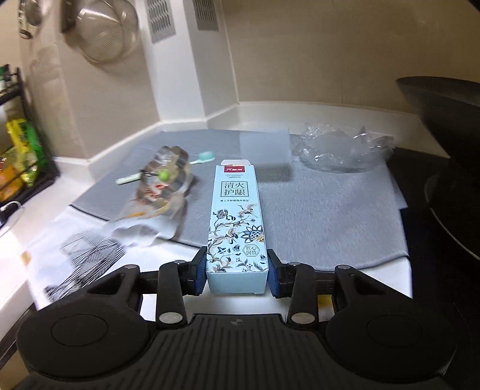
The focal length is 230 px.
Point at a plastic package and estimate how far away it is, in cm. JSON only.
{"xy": [162, 179], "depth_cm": 27.1}
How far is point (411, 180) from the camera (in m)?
0.248
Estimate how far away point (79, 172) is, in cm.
41.9
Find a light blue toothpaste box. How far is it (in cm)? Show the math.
Position in the image: (236, 222)
Opposite edges: (209, 226), (263, 226)
Apparent span = 263 - 209 = 54 px
Actual span: about 3.6 cm
Depth = focal length * actual span / apparent span = 230 * 3.6 / 54 = 15.3 cm
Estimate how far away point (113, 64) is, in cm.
36.8
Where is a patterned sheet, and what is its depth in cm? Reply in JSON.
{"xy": [80, 252], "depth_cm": 22.1}
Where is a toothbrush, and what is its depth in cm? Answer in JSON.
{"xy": [204, 157], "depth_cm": 37.8}
